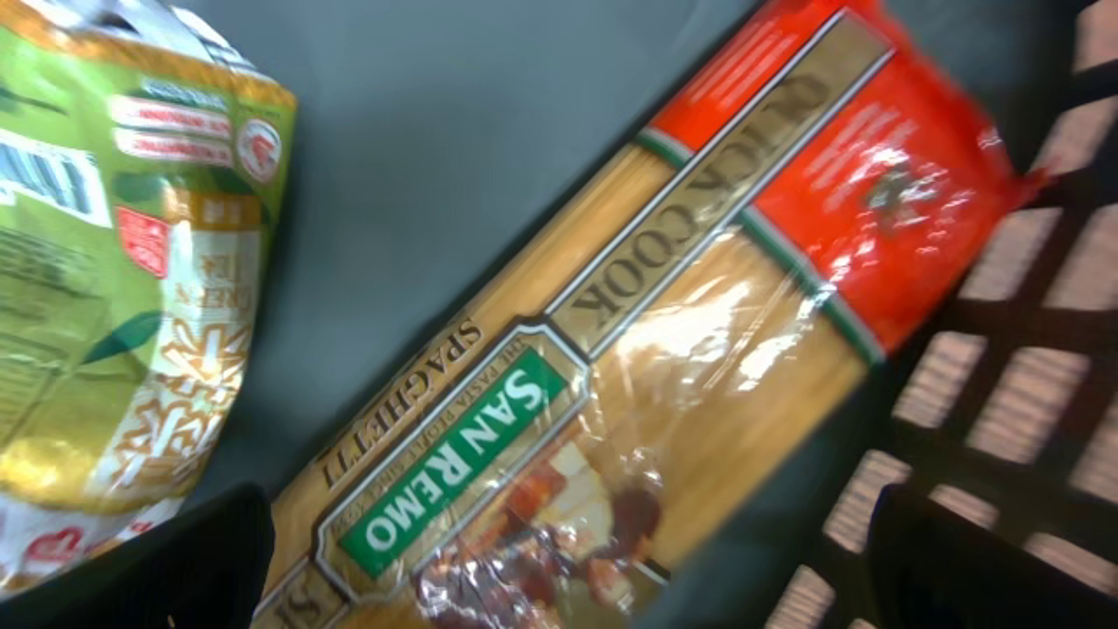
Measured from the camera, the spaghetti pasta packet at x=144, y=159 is 11.3cm away.
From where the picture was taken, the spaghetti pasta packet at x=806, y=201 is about 13.5cm away.
